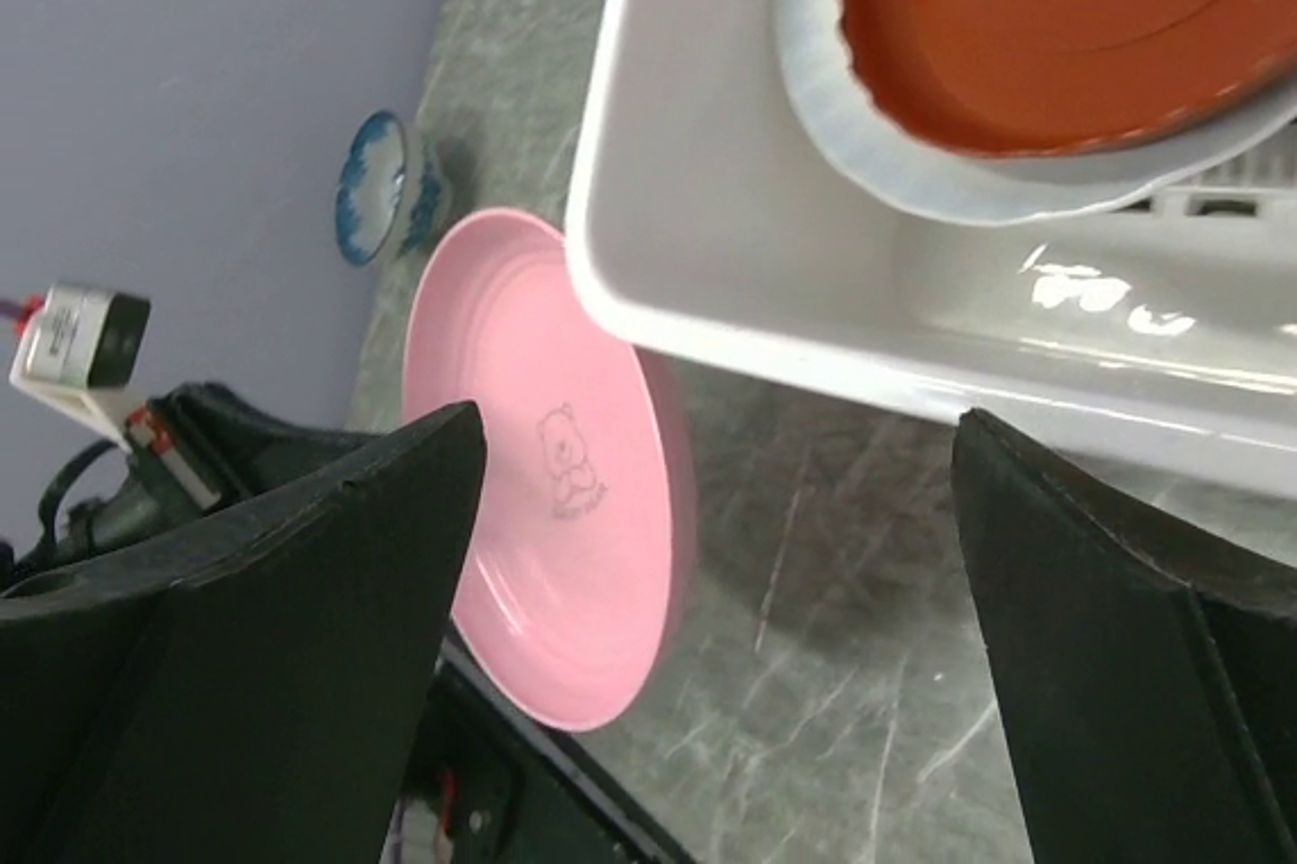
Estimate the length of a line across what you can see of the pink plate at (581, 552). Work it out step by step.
True size ≈ 18.7 cm
Edges: (494, 208), (616, 715)
Size in pixels = √((616 − 494)² + (715 − 208)²) = 521 px
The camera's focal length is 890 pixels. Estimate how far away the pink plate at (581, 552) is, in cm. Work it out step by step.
Distance from the camera = focal length × true size / size in pixels = 890 × 18.7 / 521 = 31.9 cm
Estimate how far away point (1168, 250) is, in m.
0.297
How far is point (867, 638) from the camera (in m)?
0.381
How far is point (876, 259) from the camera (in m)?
0.358
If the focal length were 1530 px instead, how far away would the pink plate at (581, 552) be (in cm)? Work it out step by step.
Distance from the camera = focal length × true size / size in pixels = 1530 × 18.7 / 521 = 54.9 cm
